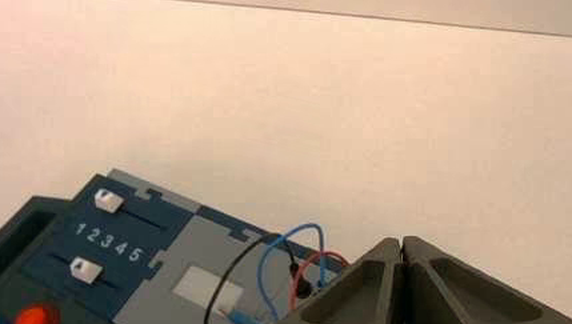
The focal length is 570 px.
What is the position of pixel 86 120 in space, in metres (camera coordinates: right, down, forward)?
(-0.230, -0.049, 0.708)

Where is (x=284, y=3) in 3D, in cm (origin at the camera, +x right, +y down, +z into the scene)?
(0.1, -21.1, 75.9)

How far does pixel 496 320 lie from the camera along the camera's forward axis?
0.087 metres

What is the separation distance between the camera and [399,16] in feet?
2.299

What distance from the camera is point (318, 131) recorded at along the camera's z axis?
616 millimetres

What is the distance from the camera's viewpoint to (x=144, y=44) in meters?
0.784

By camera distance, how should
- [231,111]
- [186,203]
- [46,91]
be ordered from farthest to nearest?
[46,91] > [231,111] > [186,203]

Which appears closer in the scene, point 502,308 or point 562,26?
point 502,308

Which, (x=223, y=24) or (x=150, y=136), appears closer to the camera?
(x=150, y=136)

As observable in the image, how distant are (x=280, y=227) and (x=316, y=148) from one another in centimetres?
9.9

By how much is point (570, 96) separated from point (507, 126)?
8.1 centimetres

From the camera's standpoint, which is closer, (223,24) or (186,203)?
(186,203)

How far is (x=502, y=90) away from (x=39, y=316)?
47.9cm

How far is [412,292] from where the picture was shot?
0.122 metres

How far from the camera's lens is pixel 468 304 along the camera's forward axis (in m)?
0.093

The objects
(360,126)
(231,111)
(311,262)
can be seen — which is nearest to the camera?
(311,262)

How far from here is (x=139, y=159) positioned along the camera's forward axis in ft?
2.123

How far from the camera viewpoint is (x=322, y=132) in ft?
2.009

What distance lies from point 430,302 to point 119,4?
83.9 cm

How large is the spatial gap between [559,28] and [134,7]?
581mm

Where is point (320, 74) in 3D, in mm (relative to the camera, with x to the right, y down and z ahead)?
(44, -104, 673)

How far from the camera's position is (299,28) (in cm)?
73.6

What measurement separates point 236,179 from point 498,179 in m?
0.263
